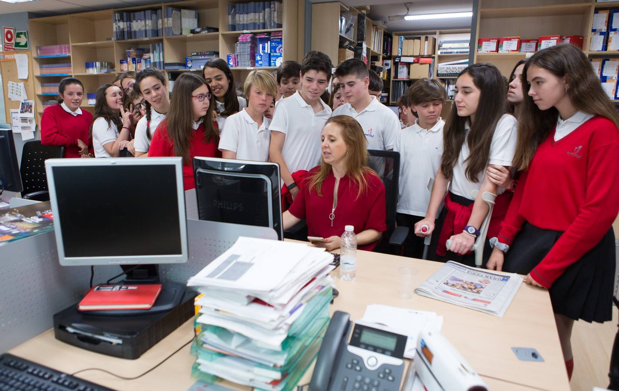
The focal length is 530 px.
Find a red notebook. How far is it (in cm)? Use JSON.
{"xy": [120, 297], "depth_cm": 149.5}
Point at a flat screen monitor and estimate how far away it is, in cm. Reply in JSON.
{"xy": [118, 210], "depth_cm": 147.9}
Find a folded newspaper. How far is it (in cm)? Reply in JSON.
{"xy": [471, 287], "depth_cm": 172.6}
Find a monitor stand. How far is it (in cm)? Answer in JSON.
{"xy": [148, 277], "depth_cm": 160.5}
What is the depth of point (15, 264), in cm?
138.2
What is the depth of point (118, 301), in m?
1.479
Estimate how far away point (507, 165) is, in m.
2.042
